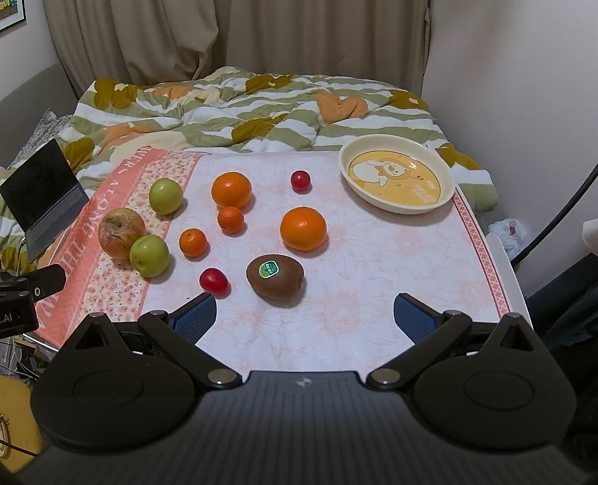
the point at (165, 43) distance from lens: 109cm.
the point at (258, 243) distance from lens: 37cm.
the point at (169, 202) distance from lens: 38cm.
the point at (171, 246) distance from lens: 36cm.
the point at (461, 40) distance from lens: 84cm.
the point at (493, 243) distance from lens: 33cm.
